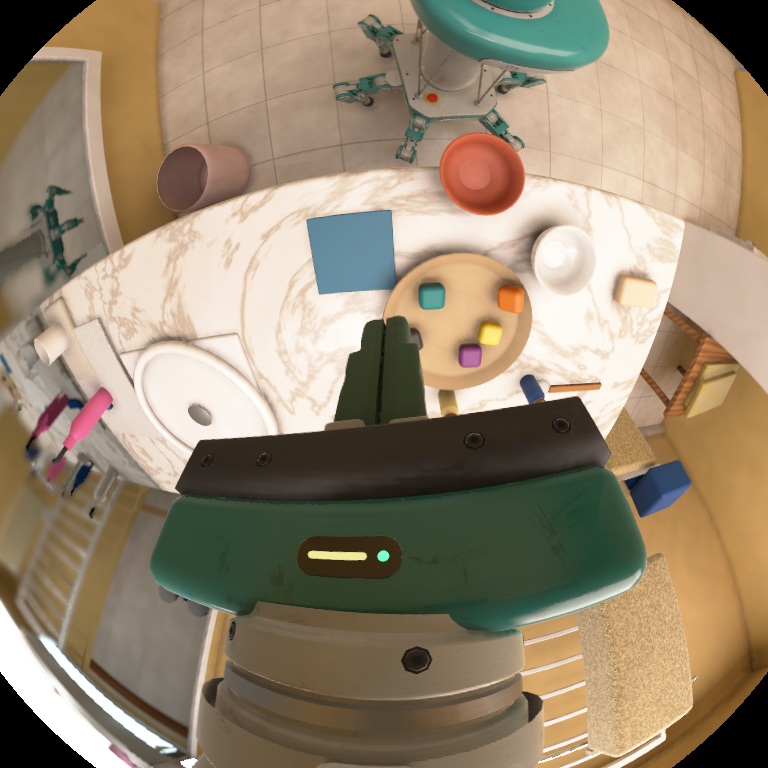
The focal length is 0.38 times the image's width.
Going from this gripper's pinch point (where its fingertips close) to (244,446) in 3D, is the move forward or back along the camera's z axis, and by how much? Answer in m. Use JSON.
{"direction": "back", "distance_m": 0.079}

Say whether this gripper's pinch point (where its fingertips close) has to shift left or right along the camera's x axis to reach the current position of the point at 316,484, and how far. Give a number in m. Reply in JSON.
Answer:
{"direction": "left", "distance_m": 0.017}

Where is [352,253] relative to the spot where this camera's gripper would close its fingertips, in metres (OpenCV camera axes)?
(-0.044, -0.144, 0.200)

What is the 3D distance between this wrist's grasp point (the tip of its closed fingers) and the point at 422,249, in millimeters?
253

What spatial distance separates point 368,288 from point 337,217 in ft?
0.350

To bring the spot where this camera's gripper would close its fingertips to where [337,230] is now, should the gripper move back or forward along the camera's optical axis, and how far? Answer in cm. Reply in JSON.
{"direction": "forward", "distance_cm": 18.0}

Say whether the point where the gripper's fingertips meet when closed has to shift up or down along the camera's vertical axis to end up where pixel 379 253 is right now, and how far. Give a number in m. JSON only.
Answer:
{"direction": "up", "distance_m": 0.143}

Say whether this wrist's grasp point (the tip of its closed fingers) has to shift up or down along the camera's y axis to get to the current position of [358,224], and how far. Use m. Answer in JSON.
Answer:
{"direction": "up", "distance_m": 0.175}

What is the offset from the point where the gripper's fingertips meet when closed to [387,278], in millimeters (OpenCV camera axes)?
(2, -116, 221)

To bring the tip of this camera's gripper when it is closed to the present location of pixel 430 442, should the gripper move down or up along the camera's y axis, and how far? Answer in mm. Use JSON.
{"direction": "down", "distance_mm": 39}

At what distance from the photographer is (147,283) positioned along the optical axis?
367 millimetres

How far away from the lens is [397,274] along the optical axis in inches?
14.65

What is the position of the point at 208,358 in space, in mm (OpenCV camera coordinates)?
(-306, -44, 439)

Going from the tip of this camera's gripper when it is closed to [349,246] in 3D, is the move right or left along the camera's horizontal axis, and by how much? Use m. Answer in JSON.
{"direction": "left", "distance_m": 0.047}

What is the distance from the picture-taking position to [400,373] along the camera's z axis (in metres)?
0.104

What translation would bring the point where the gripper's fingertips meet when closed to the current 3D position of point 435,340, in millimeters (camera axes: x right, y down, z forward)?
(75, -39, 277)

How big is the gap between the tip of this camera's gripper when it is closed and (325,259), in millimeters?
261

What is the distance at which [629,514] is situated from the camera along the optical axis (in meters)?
0.036

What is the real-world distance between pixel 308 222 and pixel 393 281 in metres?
0.139

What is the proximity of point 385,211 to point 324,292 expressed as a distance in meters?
0.140
